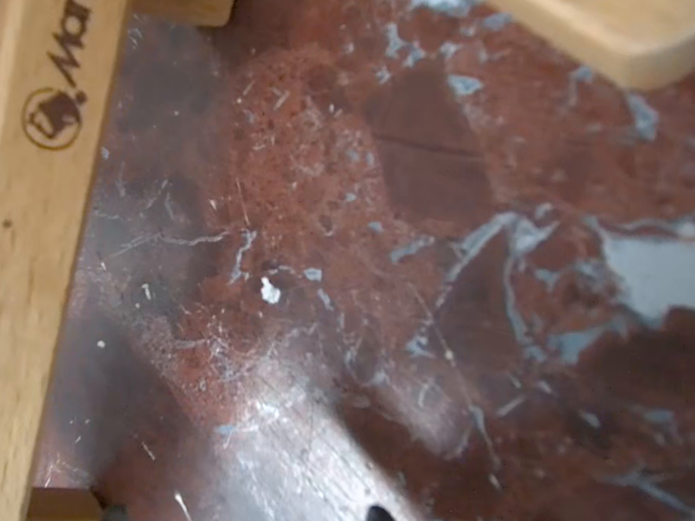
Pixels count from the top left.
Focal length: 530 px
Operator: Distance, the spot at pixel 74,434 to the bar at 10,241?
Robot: 9.3 cm
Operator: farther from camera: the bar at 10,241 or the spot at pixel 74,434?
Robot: the spot at pixel 74,434
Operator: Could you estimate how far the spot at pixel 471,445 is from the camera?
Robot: 11.4 cm
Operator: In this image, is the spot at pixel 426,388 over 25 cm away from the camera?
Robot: no
